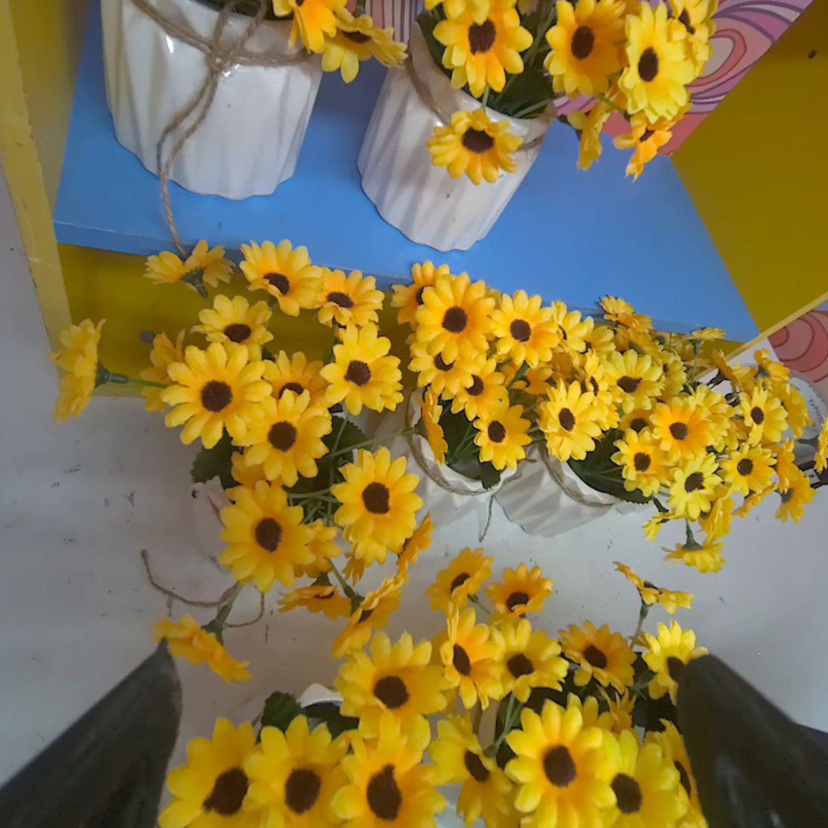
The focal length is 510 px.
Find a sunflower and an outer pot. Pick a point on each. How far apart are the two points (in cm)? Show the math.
Sunflower: at (471, 147), depth: about 19.9 cm
Outer pot: at (238, 157), depth: about 23.1 cm
Offset across the image: about 10.3 cm
Depth offset = 23.1 - 19.9 = 3.2 cm
Total distance = sqrt(offset across the image^2 + depth offset^2) = sqrt(10.3^2 + 3.2^2) = 10.8 cm
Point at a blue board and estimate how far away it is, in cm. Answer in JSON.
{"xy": [592, 233], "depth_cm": 38.0}
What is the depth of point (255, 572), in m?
0.18
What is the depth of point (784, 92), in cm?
41.8
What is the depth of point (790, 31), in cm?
41.7
